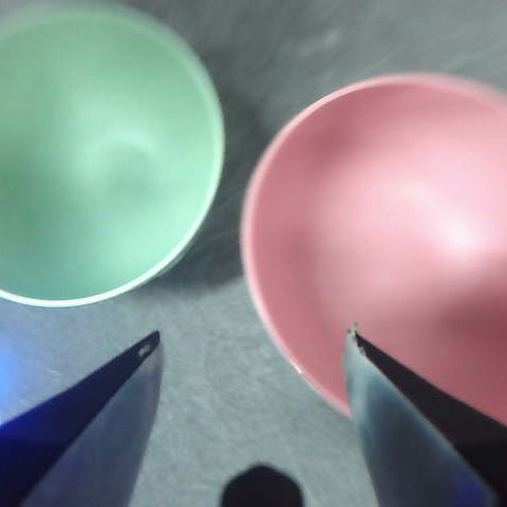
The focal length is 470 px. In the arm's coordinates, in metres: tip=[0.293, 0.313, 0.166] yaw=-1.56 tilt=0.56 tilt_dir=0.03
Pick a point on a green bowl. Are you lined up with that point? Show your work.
Green bowl: at (69, 145)
Spot straight below the gripper: (254, 343)
Offset right in the picture ≈ -0.118 m
Offset up in the picture ≈ 0.120 m
Picture right, in the arm's axes = (cos(yaw), sin(yaw)) = (cos(-1.56), sin(-1.56)) = (0.011, -1.000)
Picture up, in the arm's axes = (-sin(yaw), cos(yaw)) = (1.000, 0.011)
Move = offset right × picture right + offset up × picture up = -0.118 × (0.011, -1.000) + 0.120 × (1.000, 0.011) = (0.119, 0.119) m
New position = tip + move = (0.293, 0.313) + (0.119, 0.119) = (0.412, 0.432) m
Length of the move = √(0.119² + 0.119²) = 0.168 m
Lined up (within 0.02 m)? 0.168 ≥ 0.02, so no
